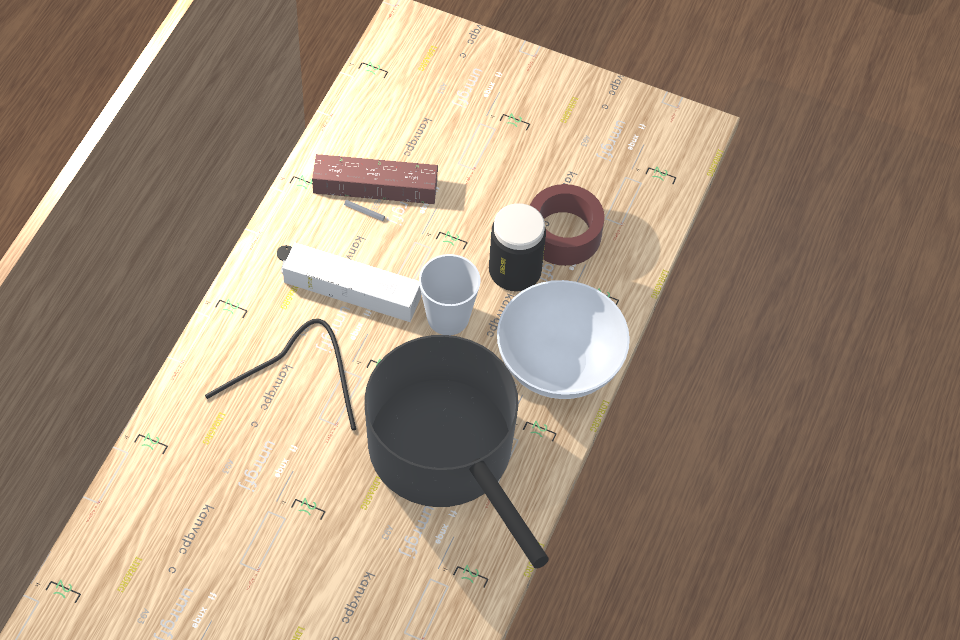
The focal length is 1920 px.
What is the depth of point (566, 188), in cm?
274.8
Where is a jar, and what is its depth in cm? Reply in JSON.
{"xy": [517, 247], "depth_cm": 261.4}
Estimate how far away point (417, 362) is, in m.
2.579
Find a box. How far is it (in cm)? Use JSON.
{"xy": [352, 282], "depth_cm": 266.2}
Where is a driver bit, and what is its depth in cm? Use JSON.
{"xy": [364, 210], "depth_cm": 276.4}
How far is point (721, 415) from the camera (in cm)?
361.9
